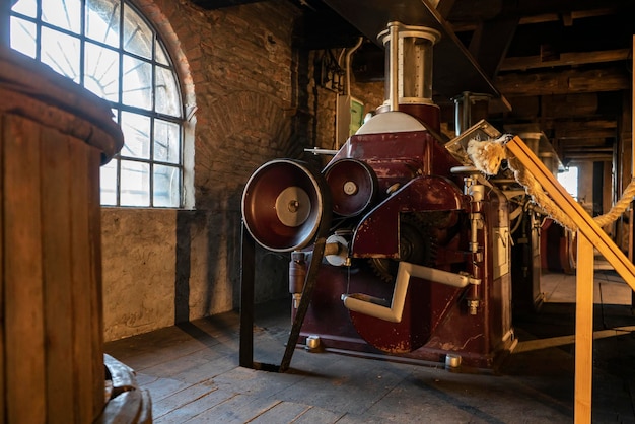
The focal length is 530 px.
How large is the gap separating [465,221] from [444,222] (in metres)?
0.16

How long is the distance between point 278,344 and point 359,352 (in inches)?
24.7

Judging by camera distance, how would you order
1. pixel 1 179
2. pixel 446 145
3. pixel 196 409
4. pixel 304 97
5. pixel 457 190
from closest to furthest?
pixel 1 179, pixel 196 409, pixel 457 190, pixel 446 145, pixel 304 97

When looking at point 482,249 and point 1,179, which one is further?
point 482,249

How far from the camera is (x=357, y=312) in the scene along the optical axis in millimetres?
3148

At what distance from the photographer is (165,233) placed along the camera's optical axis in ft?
13.9

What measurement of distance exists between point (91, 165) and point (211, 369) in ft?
7.66

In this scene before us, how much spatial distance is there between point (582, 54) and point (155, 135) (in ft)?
17.5

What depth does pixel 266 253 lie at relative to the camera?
540 cm

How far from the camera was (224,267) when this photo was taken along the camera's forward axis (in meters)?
4.87

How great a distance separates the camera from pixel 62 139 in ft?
3.12

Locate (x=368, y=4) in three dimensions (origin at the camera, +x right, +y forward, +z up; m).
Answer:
(0.35, 3.62, 1.41)

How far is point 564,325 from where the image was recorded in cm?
467

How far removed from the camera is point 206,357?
3.41 m

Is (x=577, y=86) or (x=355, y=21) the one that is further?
(x=577, y=86)

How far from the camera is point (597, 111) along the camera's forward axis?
8.28 meters

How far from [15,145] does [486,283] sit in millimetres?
2875

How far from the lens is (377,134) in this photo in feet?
11.7

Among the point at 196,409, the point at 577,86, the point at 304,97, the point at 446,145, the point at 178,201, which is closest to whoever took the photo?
the point at 196,409

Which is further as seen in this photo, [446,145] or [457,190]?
[446,145]

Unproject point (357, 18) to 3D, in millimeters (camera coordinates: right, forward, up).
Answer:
(295, 3918, 1421)

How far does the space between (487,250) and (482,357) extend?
646 millimetres

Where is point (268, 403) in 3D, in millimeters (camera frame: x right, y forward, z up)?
(-242, 2625, -942)
